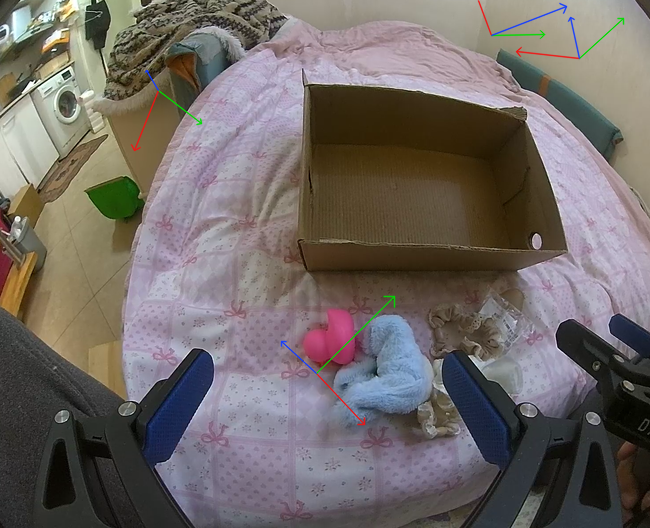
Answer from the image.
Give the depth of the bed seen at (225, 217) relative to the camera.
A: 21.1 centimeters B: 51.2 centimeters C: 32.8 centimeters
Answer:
C
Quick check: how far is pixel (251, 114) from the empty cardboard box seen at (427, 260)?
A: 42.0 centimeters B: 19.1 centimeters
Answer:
A
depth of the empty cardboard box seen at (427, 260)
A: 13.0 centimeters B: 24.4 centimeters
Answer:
B
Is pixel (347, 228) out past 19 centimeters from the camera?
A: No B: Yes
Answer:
B
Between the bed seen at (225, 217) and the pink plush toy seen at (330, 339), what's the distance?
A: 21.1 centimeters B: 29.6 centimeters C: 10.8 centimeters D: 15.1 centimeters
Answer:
A
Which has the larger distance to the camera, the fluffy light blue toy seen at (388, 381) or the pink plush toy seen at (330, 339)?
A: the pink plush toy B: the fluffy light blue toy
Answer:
A
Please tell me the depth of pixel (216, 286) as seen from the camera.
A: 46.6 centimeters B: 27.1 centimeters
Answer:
B
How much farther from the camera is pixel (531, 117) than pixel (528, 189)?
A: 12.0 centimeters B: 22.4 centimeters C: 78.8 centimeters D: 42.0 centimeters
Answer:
D
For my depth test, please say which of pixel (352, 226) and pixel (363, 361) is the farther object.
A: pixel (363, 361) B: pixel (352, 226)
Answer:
B
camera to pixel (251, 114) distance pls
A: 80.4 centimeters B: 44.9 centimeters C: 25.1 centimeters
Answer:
B
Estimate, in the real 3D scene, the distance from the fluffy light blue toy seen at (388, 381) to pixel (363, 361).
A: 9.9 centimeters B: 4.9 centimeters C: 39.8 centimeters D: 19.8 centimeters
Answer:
B
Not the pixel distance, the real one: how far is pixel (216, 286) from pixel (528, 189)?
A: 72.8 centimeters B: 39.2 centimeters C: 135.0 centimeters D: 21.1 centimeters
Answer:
B
